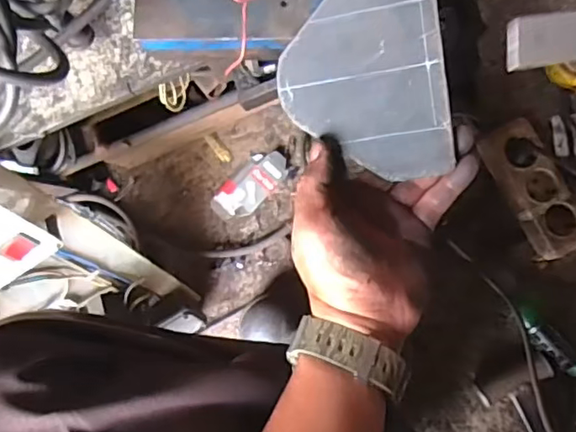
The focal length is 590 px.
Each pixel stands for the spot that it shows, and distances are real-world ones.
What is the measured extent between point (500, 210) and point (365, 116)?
14.89 inches

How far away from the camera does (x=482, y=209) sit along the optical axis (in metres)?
0.71

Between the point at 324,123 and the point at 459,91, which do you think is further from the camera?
the point at 459,91

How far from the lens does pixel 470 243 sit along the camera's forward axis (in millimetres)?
713

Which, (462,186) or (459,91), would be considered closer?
(462,186)

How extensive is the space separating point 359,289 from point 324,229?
41 millimetres

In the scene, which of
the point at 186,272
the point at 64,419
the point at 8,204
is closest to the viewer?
the point at 64,419

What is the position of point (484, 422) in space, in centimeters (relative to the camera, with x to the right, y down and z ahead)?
(23.3, 24.4, 70.4)

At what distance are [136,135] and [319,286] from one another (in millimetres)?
408

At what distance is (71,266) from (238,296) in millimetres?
225

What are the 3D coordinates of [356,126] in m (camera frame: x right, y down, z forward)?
(0.045, -0.059, 0.390)

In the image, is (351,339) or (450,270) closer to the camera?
(351,339)

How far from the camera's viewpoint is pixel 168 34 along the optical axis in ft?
1.34

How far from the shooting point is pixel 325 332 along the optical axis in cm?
35.6

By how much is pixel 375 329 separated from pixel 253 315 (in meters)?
0.35

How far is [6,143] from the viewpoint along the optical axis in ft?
1.56

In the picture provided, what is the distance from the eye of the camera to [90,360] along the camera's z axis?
12.51 inches

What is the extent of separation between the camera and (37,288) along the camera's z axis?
716mm

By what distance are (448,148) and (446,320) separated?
386mm

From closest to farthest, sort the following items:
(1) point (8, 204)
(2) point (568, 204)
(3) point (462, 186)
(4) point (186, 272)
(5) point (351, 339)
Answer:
(5) point (351, 339)
(3) point (462, 186)
(1) point (8, 204)
(2) point (568, 204)
(4) point (186, 272)

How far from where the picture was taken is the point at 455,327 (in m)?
0.71

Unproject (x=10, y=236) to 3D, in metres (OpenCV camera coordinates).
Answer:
(-0.235, 0.017, 0.495)

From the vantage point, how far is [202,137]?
753 mm
